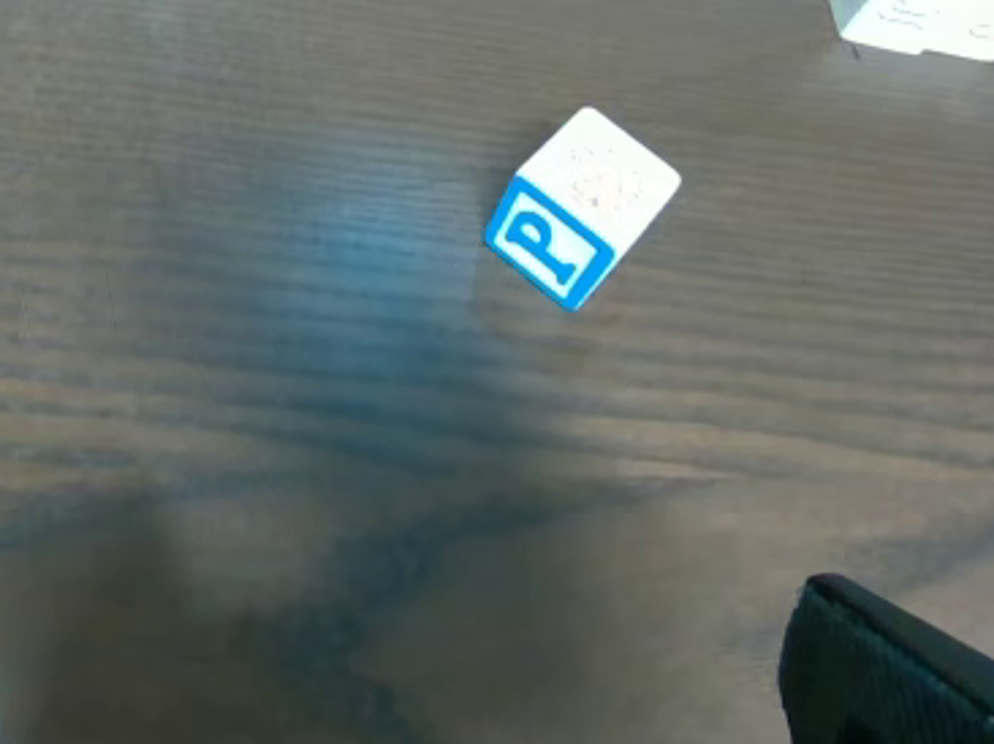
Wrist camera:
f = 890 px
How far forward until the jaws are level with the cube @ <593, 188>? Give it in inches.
4.8 in
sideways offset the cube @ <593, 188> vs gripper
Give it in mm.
right by 51 mm
